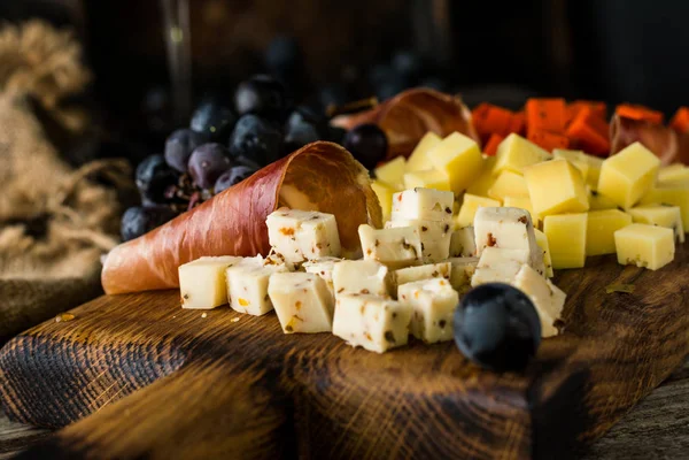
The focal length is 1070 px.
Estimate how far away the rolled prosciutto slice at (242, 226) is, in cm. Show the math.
Edges: (102, 265), (380, 205)
True size: about 8.3 cm
Apparent size = sqrt((380 - 102)^2 + (265 - 205)^2) = 284 px
Depth = focal length * true size / apparent size = 1070 * 8.3 / 284 = 31.3 cm
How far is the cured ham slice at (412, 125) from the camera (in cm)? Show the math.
Edges: (333, 126), (461, 100)
True size: about 5.0 cm
Apparent size = sqrt((461 - 333)^2 + (126 - 100)^2) = 131 px
Depth = focal length * true size / apparent size = 1070 * 5.0 / 131 = 40.8 cm
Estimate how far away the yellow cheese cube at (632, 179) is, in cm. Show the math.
Edges: (649, 150), (605, 198)
True size: about 2.0 cm
Apparent size = sqrt((649 - 605)^2 + (198 - 150)^2) = 65 px
Depth = focal length * true size / apparent size = 1070 * 2.0 / 65 = 32.9 cm
